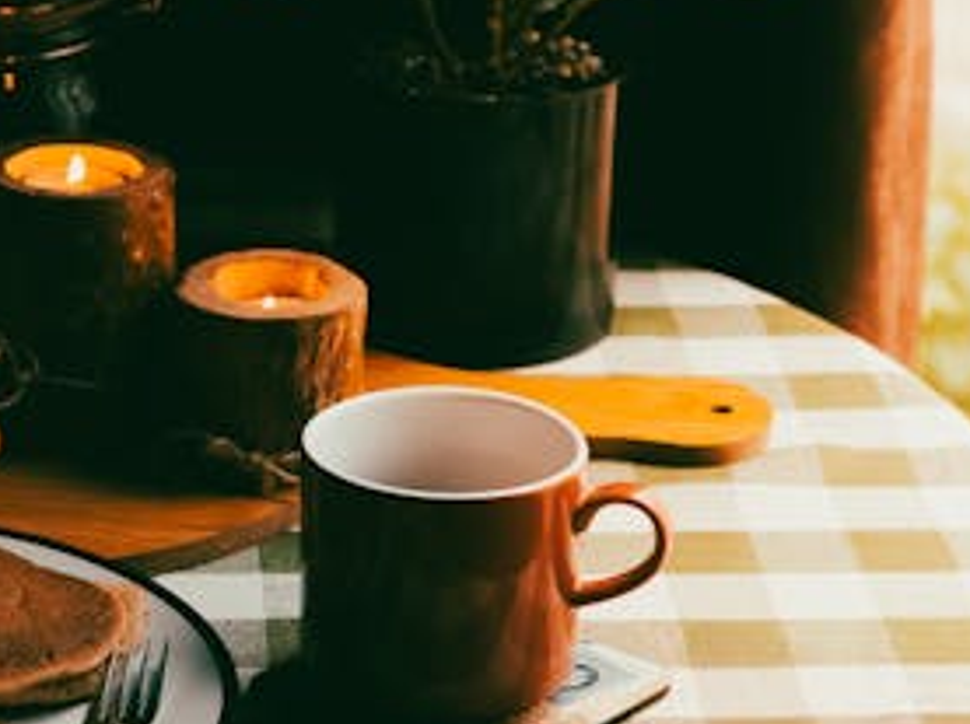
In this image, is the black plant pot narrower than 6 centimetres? no
